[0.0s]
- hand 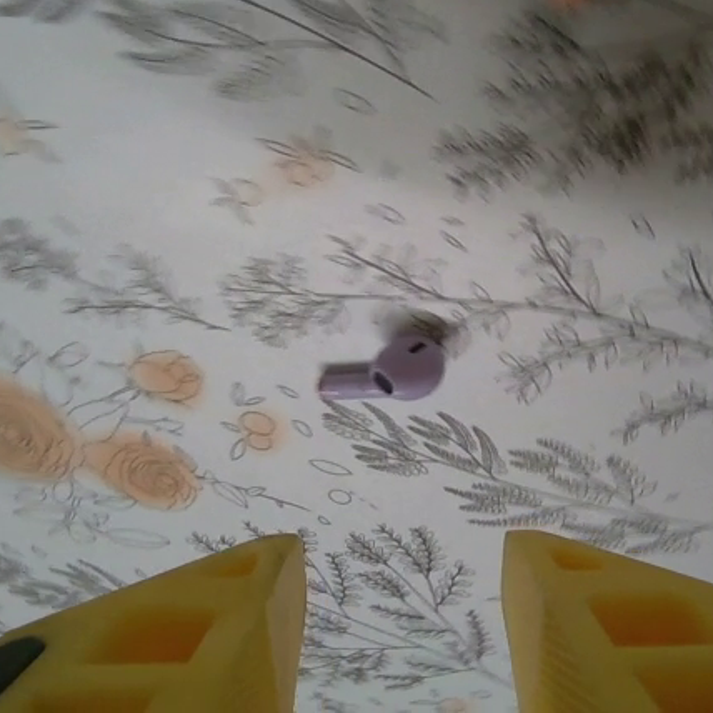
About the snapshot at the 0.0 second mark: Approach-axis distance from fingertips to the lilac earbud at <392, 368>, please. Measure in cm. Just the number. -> 5.2
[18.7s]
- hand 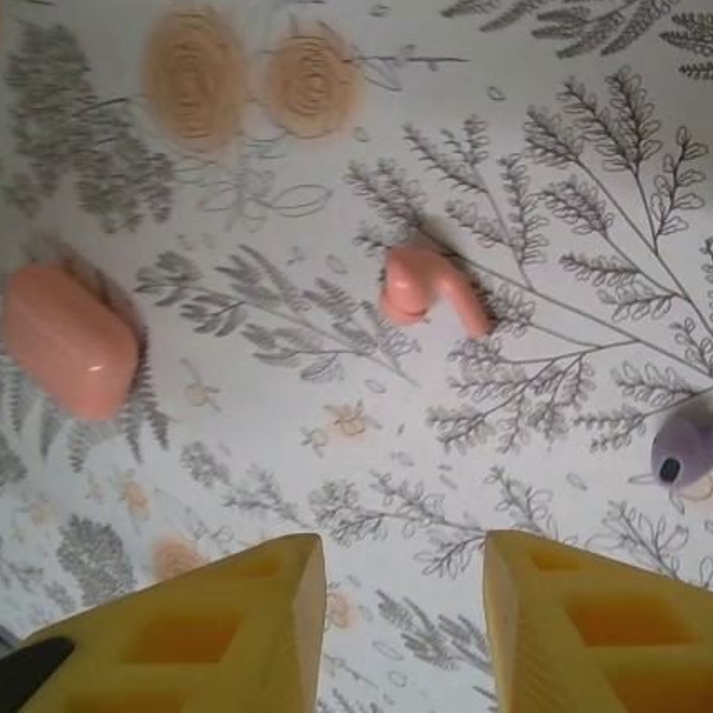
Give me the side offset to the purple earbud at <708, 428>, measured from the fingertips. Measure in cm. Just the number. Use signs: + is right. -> 7.0
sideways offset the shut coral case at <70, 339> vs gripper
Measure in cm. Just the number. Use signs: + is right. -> -11.2
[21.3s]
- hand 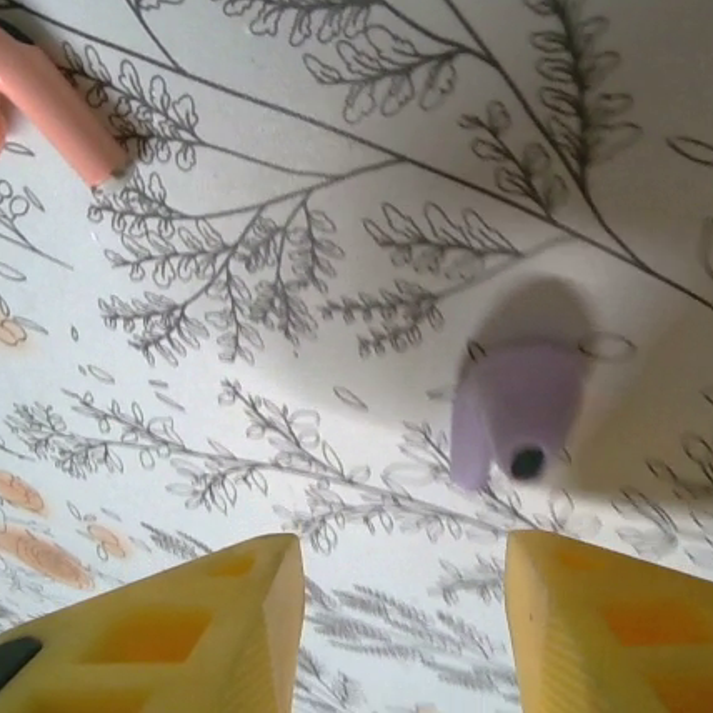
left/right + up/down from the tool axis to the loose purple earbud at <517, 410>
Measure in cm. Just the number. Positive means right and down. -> [1.3, -2.8]
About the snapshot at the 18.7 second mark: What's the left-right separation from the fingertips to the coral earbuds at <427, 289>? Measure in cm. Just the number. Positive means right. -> 0.7
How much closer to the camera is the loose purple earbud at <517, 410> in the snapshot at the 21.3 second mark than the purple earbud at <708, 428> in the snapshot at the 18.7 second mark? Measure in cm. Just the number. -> 6.8
